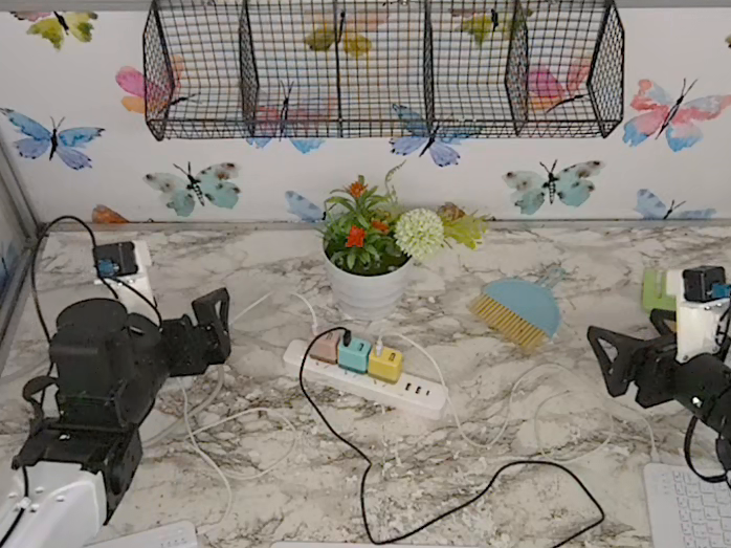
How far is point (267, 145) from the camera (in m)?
1.161
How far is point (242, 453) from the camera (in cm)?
98.8
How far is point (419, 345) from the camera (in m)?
1.100
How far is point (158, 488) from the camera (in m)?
0.962
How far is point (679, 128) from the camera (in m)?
1.142
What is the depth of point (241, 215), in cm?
125.7
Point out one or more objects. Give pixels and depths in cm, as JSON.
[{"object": "teal USB charger", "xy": [354, 356], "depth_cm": 100.2}, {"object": "yellow USB charger", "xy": [386, 365], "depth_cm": 99.3}, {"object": "black charging cable", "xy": [598, 505], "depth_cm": 94.1}, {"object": "potted artificial plant", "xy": [370, 246], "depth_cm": 100.6}]
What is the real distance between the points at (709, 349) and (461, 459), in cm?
33.5
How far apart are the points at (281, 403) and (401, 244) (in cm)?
26.0
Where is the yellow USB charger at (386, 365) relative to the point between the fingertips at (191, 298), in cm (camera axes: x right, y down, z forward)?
21.4, 8.4, 14.3
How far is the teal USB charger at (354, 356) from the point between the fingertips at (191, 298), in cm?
24.2
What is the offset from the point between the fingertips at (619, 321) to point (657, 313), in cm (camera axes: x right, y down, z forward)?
4.4, -0.8, 0.8
